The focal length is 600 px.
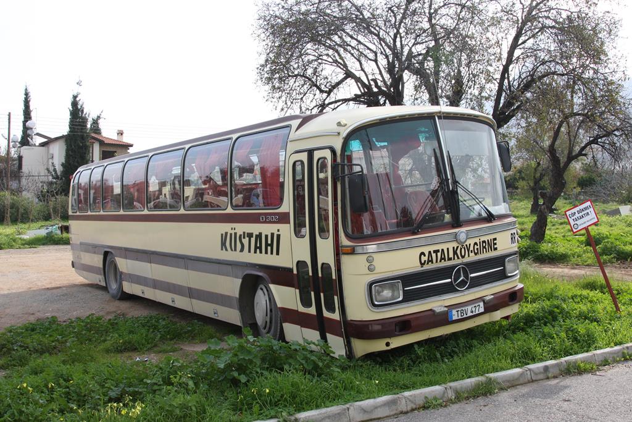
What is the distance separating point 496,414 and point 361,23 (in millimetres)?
14143

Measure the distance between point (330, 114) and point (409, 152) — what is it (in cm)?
116

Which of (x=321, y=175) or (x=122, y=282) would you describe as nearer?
(x=321, y=175)

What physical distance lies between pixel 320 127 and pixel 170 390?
130 inches

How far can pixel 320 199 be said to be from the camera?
6836mm

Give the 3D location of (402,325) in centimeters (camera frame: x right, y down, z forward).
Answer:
(92, 122, 643)

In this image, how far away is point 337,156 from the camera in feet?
21.6

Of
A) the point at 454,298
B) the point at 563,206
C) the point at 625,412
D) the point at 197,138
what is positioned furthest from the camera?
the point at 563,206

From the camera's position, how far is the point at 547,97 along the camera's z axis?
15.9m

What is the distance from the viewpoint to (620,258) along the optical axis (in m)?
17.1

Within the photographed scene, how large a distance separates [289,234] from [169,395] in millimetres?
2558

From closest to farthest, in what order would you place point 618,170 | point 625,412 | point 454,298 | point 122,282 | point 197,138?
point 625,412 < point 454,298 < point 197,138 < point 122,282 < point 618,170

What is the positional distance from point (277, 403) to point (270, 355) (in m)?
0.73

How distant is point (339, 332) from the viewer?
6574 millimetres

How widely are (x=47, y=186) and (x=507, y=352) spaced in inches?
2163

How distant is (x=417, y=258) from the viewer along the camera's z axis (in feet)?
21.3

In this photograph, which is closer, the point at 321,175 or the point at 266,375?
the point at 266,375

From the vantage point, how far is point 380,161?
21.6 feet

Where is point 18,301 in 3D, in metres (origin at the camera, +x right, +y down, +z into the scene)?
(-6.39, 1.93, 12.96)

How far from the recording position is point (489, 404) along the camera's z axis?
18.4 ft

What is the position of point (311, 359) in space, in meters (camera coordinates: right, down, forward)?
(-0.04, 1.48, 6.01)

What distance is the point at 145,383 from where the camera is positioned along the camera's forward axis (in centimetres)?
601

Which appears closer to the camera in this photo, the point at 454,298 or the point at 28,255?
the point at 454,298
